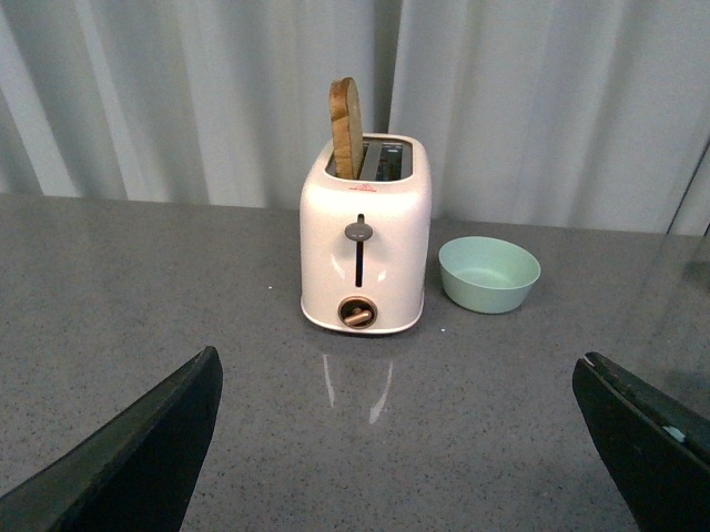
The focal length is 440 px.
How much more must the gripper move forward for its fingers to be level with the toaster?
28 centimeters
